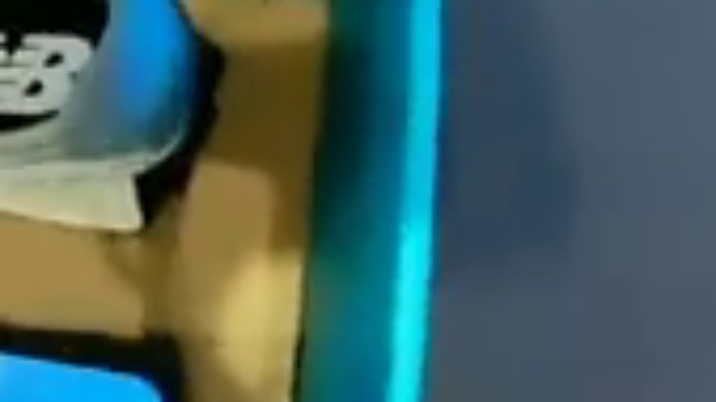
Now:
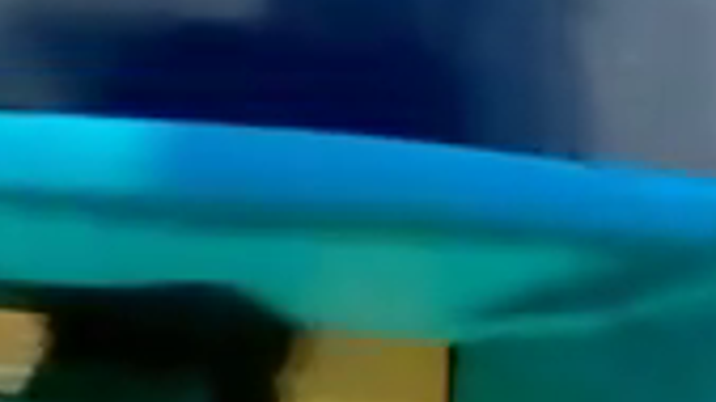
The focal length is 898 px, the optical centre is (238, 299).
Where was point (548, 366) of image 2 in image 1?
out of view
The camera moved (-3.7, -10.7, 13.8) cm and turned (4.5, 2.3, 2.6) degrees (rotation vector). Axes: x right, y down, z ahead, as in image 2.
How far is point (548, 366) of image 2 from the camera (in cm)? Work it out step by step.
Same point in image 1: out of view, so can't triangulate
Depth ≈ 17.2 cm
